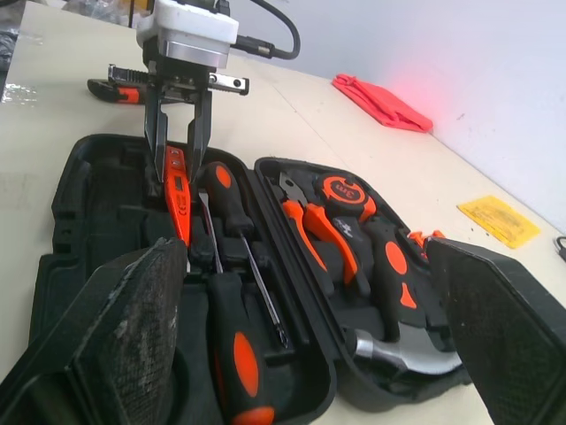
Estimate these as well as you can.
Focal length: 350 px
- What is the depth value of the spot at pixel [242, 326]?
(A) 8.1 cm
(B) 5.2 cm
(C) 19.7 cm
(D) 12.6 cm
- C
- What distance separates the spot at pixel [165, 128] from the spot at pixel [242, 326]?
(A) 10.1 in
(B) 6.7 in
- B
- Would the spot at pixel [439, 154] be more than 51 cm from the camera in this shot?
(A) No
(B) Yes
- B
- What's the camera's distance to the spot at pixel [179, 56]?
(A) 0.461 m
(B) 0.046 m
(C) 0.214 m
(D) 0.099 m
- C
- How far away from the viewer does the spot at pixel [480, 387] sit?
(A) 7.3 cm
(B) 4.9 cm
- A
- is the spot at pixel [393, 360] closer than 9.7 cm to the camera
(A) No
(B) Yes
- A
